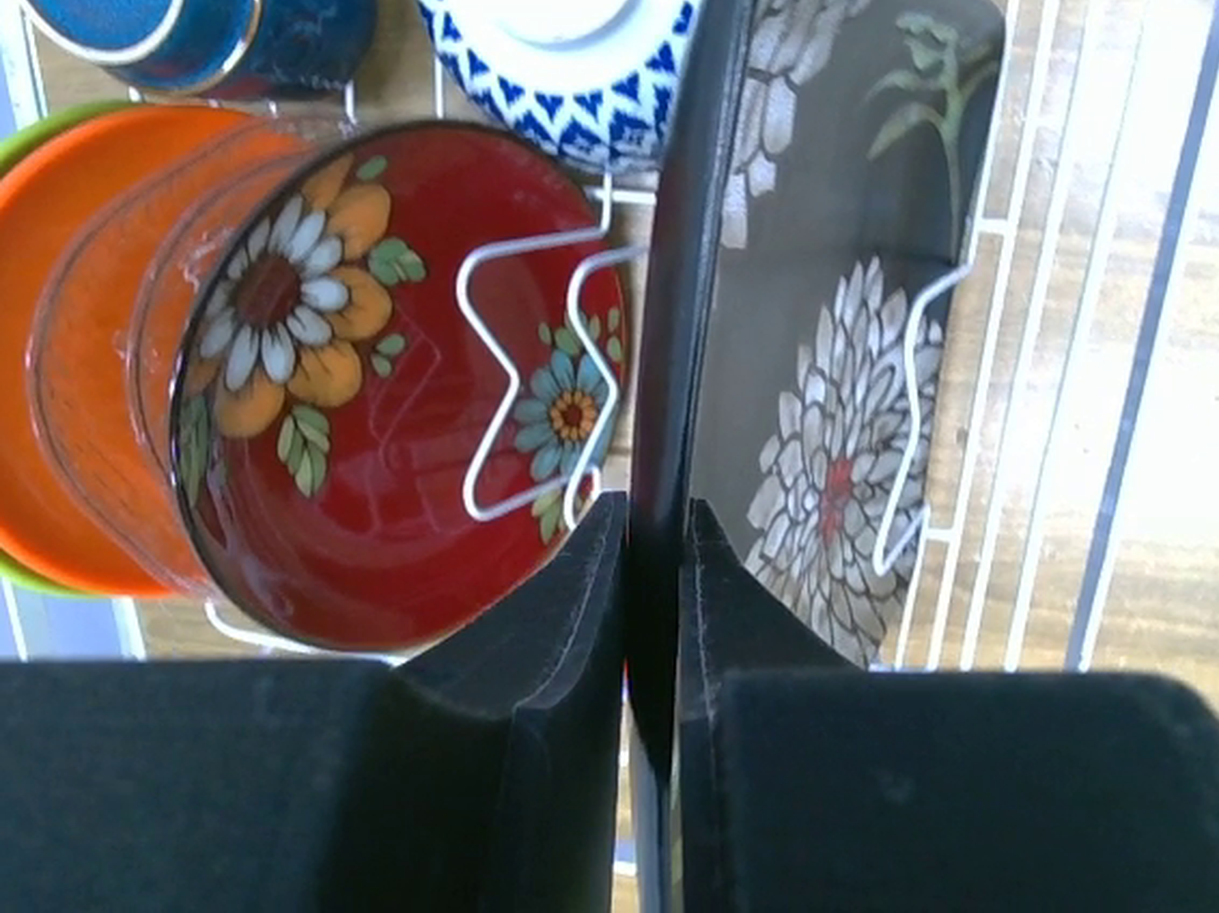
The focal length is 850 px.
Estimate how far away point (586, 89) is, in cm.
22.9
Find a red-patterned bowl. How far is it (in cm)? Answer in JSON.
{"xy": [337, 395], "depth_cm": 23.1}
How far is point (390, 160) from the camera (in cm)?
21.9
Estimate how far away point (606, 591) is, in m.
0.098
